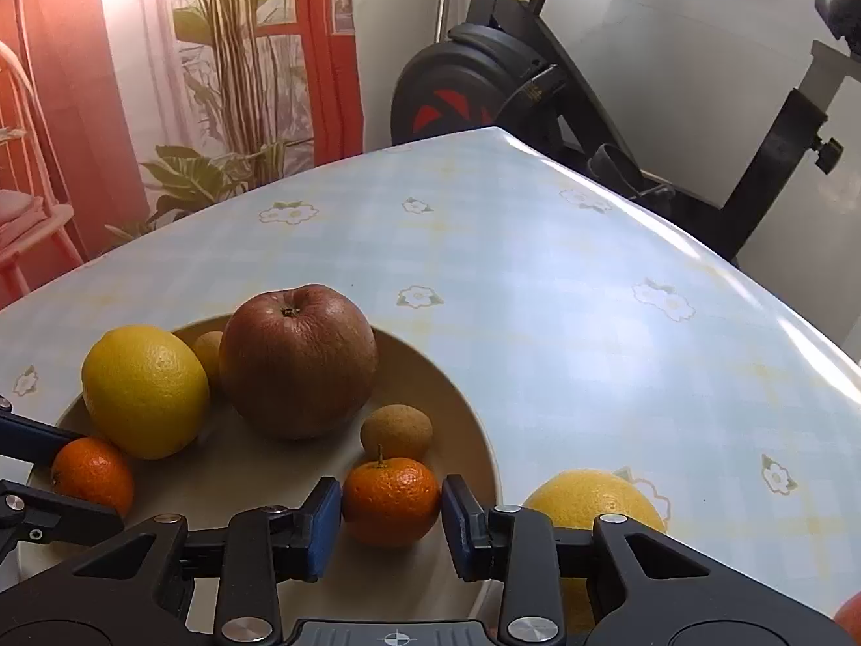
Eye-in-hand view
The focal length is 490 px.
Suppose the tangerine at (89,469) is pushed on its right side, camera view. Does it slide toward the red apple at (299,351)?
No
If someone at the camera is told to take the rightmost of the two, which do they pick, the tangerine at (89,469) or the small brown fruit at (400,430)?
The small brown fruit
To guide a person at the camera from the red apple at (299,351) to the exercise bike at (502,69), do I say go left or right?
Right
